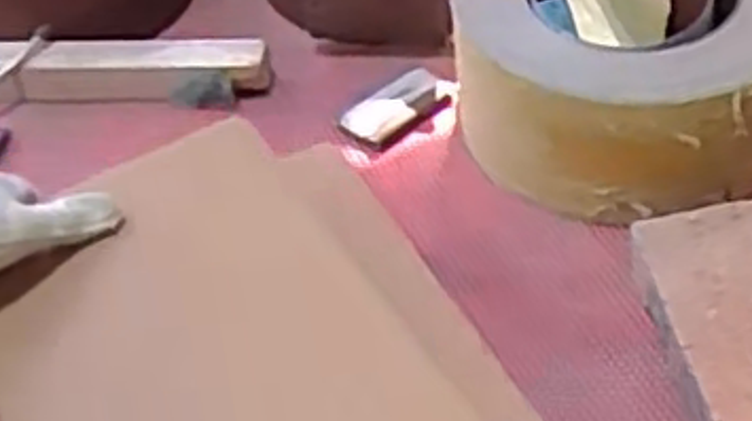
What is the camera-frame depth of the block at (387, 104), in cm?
92.2
